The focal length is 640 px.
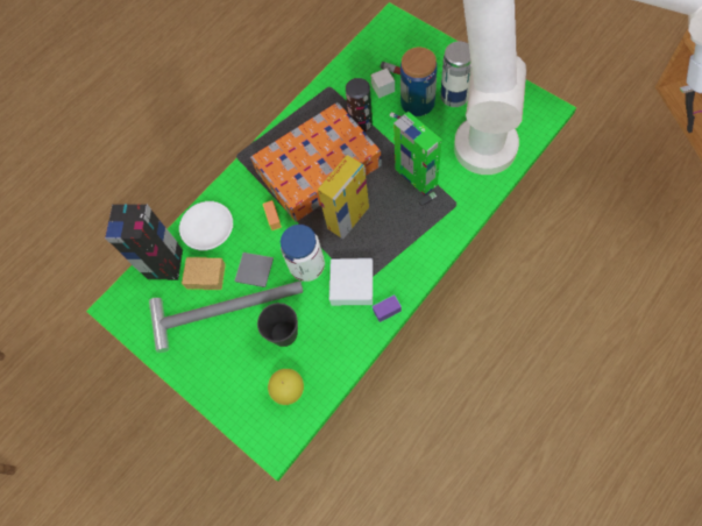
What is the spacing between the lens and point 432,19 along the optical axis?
8.416 feet

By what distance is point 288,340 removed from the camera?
4.036 ft

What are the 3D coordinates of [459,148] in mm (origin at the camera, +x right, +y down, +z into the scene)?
(234, -249, 1394)

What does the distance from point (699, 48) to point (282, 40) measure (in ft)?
5.863

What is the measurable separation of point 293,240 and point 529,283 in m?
1.119

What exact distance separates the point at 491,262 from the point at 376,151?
908mm

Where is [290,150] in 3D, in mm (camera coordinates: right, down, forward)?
(-131, -242, 1391)

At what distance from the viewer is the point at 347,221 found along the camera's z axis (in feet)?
4.358

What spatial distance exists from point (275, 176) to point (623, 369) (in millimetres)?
1278

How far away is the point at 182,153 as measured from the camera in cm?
241.1

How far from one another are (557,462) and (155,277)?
1.275m

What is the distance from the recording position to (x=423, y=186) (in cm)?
136.5

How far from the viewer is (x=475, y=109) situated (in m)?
1.216

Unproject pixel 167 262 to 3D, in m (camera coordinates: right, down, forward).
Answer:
(-0.369, -0.001, 1.298)

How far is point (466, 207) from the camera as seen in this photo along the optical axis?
137.6 centimetres

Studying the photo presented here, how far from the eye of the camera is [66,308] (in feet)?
7.224

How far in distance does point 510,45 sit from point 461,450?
1.247 metres

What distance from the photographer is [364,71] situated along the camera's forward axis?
60.49 inches
